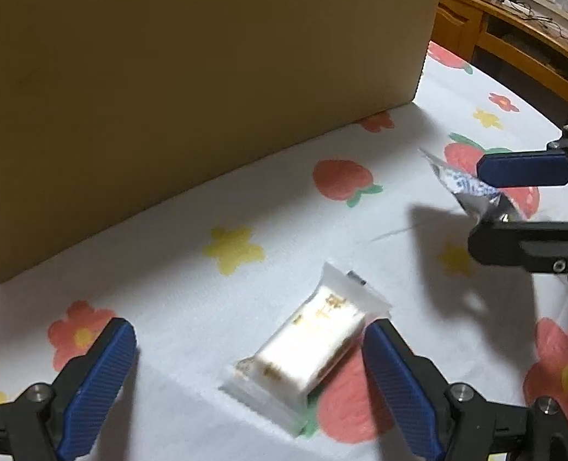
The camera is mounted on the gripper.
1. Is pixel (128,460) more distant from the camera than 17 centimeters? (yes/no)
No
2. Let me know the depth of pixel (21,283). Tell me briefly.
Around 13 centimeters.
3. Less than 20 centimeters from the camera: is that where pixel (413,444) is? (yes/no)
Yes
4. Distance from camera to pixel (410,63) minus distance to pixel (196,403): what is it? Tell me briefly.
Around 10 centimeters, I think.
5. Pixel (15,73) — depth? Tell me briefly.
Its depth is about 7 centimeters.
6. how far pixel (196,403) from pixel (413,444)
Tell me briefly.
Somewhere around 7 centimeters.
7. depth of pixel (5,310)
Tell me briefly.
It's about 12 centimeters away.
